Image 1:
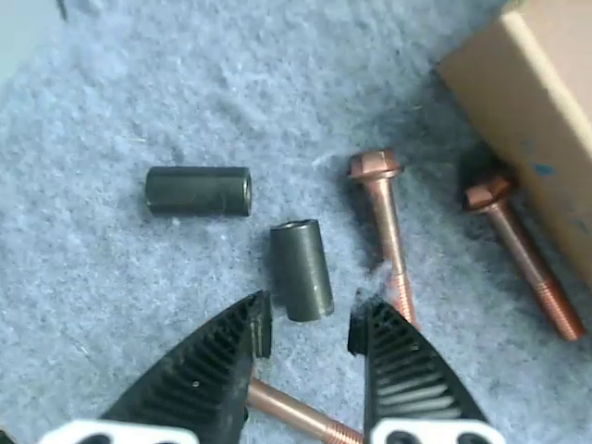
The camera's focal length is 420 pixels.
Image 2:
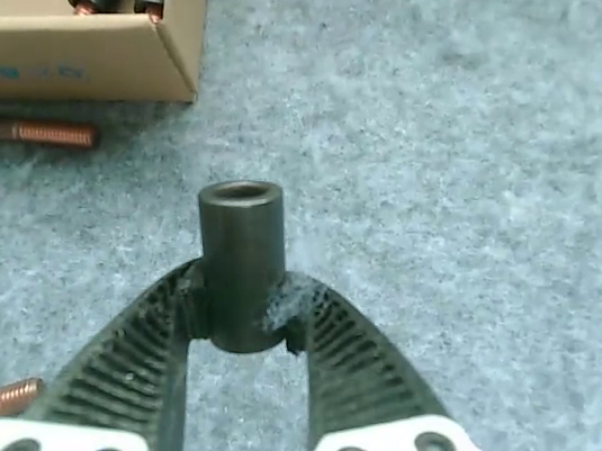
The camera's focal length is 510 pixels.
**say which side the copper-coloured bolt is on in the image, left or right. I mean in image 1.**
right

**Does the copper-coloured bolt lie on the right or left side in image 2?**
left

